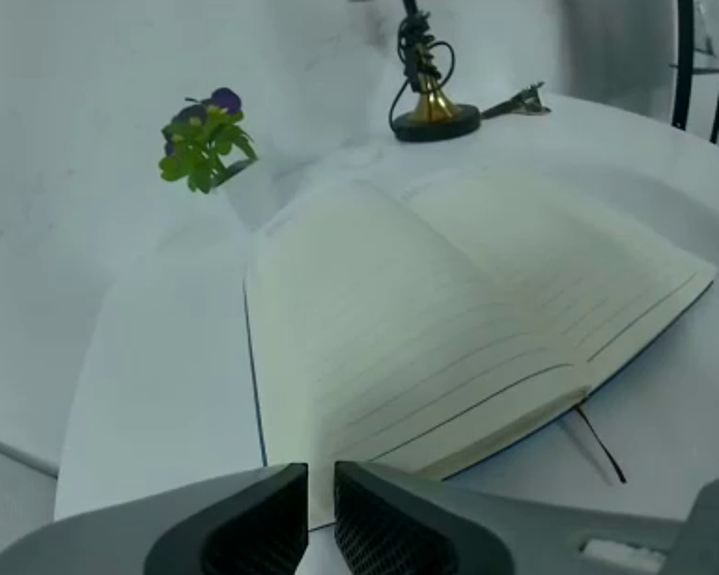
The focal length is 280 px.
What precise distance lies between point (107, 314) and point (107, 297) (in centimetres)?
5.6

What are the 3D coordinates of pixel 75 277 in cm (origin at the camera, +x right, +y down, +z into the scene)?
(-47.8, -3.0, 34.3)

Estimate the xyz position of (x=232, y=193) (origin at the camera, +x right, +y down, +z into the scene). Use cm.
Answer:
(-13.6, -10.6, 28.4)

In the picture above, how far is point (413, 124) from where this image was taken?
39.3 cm

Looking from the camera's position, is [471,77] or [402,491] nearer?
[402,491]

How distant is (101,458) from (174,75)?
1.538 feet

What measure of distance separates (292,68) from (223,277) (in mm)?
339

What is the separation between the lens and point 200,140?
25.4 cm

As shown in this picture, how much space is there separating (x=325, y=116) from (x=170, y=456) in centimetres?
49.7

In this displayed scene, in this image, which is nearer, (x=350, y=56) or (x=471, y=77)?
(x=350, y=56)

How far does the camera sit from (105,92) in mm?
257

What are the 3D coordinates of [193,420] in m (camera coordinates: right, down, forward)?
(-0.117, 0.094, 0.165)

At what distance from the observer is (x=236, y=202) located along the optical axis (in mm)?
292

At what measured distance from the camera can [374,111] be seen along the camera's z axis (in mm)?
463

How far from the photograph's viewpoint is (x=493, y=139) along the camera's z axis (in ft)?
1.17

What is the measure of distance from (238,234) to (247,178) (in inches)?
3.20

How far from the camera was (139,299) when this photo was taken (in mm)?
306

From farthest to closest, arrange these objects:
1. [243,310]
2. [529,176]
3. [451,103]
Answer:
[451,103] > [529,176] > [243,310]

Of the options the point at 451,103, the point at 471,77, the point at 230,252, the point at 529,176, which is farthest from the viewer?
the point at 471,77

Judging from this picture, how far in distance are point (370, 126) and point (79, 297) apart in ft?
1.98

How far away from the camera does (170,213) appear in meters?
0.39

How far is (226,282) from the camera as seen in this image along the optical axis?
0.898 feet

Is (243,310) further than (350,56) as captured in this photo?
No
